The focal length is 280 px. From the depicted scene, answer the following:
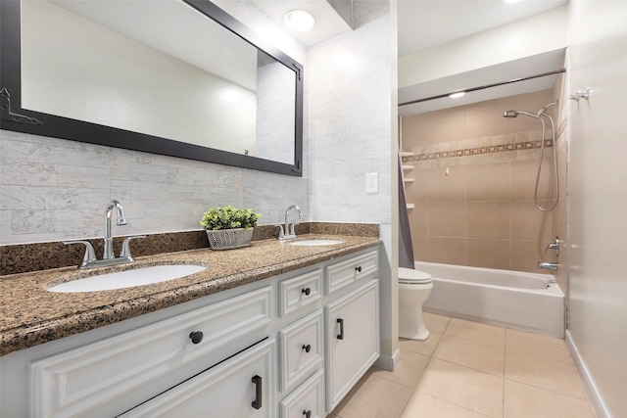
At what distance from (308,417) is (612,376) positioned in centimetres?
129

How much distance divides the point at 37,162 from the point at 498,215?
347 centimetres

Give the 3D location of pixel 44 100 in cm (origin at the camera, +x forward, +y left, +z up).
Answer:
(90, 85, 34)

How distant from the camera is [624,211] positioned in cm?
109

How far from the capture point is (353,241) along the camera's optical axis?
156 centimetres

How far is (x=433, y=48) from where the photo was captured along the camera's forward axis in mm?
2527

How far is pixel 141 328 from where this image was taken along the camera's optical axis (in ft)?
1.93

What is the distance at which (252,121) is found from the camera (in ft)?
5.33

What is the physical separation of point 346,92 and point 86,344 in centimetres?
180

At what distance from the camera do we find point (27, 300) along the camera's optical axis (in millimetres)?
577

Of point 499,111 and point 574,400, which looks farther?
point 499,111

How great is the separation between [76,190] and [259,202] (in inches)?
33.2

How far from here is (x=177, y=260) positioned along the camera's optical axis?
104 centimetres

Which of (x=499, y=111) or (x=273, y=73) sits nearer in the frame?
(x=273, y=73)

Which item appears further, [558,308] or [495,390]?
[558,308]

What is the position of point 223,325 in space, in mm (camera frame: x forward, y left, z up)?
(757, 240, -312)

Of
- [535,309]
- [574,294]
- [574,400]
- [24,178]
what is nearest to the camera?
[24,178]

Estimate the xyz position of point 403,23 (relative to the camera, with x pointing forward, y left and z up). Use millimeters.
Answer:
(2215, -701, 1455)

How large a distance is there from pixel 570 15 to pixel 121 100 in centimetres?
276

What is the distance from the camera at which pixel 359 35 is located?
1821 mm

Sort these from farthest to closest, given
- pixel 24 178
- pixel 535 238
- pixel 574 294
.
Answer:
pixel 535 238 > pixel 574 294 > pixel 24 178

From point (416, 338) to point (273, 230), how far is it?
136 cm

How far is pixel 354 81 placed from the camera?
6.00ft
